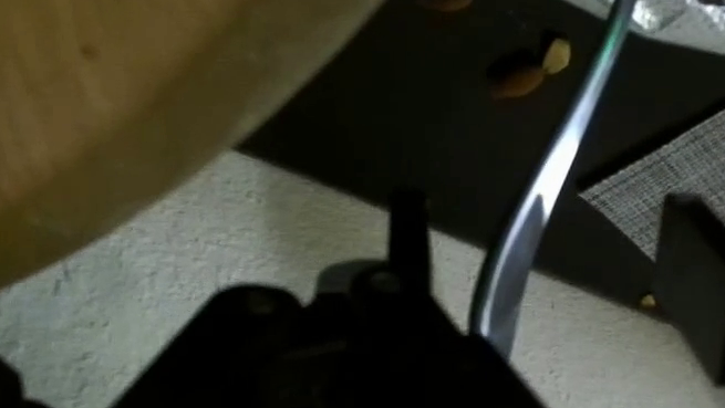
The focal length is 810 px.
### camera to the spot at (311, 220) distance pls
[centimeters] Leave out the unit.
33.0

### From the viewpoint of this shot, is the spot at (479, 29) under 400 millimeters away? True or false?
True

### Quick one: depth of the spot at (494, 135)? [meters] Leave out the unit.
0.333

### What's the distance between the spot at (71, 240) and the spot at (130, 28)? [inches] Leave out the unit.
1.2

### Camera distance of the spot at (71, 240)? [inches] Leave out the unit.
4.3

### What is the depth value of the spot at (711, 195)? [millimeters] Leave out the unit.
381

